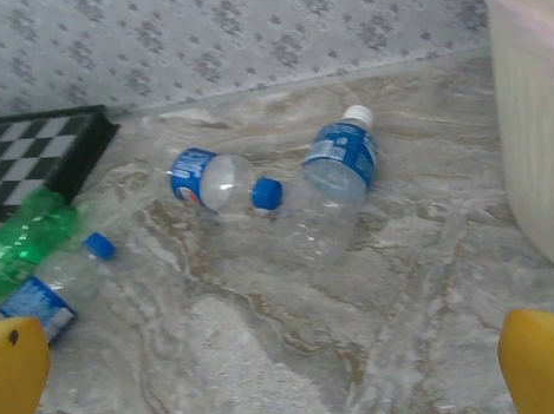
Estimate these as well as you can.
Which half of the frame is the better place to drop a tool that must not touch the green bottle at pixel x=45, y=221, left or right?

right

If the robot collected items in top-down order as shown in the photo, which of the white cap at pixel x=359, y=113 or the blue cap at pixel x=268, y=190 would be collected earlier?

the white cap

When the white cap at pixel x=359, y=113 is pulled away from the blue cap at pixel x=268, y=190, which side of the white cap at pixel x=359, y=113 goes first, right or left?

right

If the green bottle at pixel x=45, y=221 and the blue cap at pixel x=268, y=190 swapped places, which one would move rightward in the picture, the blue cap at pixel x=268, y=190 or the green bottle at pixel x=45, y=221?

the green bottle

